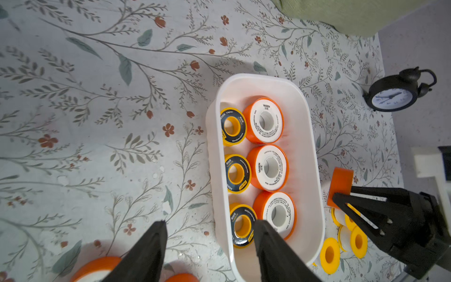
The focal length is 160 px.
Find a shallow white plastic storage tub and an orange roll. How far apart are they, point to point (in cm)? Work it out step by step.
Shallow white plastic storage tub: pixel (245, 87), depth ≈ 23.3 cm
Orange roll: pixel (262, 114), depth ≈ 25.4 cm
Gap across the image ≈ 4.6 cm
Depth gap = 25.4 - 23.3 = 2.1 cm
Total distance = sqrt(gap across the image^2 + depth gap^2) = sqrt(4.6^2 + 2.1^2) = 5.1 cm
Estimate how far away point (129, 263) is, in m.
0.062
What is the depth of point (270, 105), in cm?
25.3
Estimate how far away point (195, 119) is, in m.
0.234
